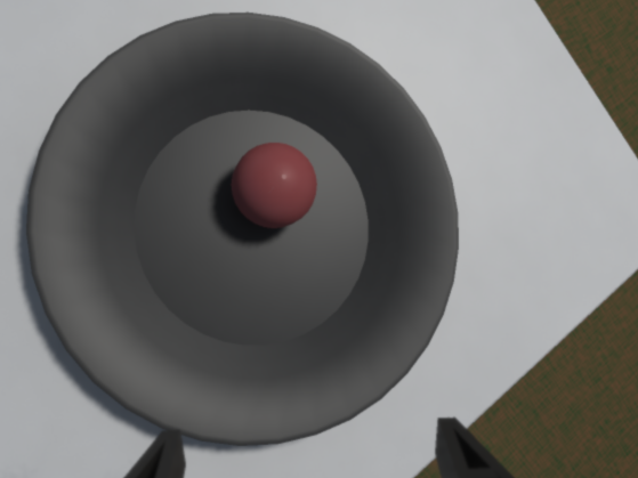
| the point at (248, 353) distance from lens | 310 millimetres. |
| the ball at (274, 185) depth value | 281 millimetres. |
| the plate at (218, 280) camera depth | 311 millimetres. |
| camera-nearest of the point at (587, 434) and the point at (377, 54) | The point at (377, 54). |
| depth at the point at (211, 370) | 300 millimetres. |
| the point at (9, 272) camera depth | 288 millimetres. |
